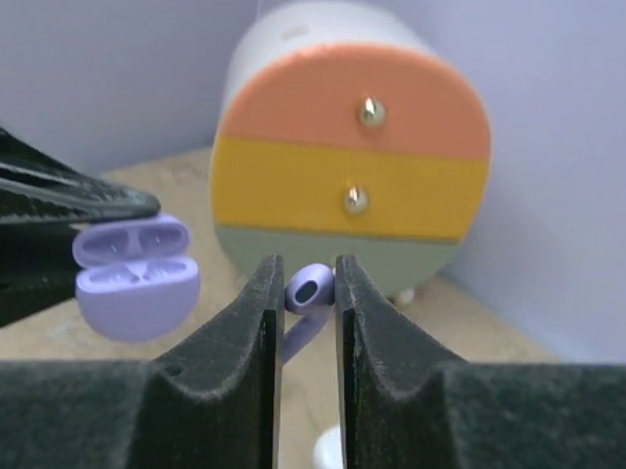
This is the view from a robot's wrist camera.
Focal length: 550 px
will need to grip the case, how wide is it
(in centimeters) Reply in plain English.

Close to 4.8 cm.

How much is the distance from the purple earbud located at x=308, y=289 to the case located at x=135, y=274 (centimeters)? Reply in plain English.

Around 10.6 cm, point to point.

Which one is more in the foreground, the purple earbud or the case? Reply in plain English.

The purple earbud sits closer.

